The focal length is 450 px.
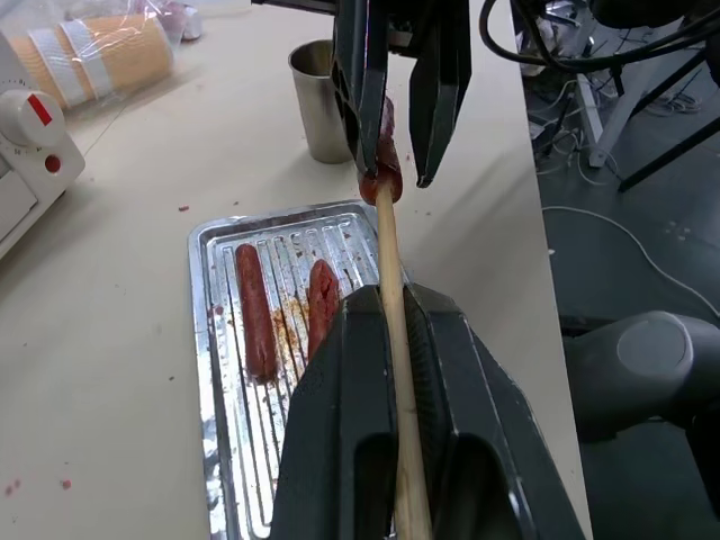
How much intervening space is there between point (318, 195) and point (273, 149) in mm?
83

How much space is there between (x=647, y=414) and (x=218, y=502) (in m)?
0.388

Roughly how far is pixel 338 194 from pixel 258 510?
23.4cm

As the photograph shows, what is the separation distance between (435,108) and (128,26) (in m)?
0.411

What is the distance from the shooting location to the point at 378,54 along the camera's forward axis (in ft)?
0.416

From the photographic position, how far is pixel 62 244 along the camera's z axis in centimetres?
34.3

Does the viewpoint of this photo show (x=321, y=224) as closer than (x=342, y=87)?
No

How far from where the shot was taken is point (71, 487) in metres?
0.230

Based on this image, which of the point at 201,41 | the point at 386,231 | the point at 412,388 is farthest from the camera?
the point at 201,41

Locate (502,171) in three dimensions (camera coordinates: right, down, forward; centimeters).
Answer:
(12.1, -8.6, 36.8)

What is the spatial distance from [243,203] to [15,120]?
0.509ft

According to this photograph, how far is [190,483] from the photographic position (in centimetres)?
22.6

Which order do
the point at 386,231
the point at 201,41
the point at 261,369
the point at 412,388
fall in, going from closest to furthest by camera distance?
the point at 412,388 < the point at 386,231 < the point at 261,369 < the point at 201,41

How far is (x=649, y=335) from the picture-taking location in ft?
1.301

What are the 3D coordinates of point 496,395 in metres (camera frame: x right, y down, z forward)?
(0.020, 0.017, 0.063)

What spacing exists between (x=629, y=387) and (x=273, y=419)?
33.7cm

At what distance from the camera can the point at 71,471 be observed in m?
0.236

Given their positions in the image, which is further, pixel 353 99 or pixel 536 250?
pixel 536 250

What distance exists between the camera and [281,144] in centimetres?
41.1

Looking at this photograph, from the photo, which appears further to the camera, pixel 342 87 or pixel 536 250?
pixel 536 250

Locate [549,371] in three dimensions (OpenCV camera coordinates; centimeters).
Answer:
(11.0, 5.6, 25.2)

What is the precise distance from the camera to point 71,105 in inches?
16.48

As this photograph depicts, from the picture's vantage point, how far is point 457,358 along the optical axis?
0.067m
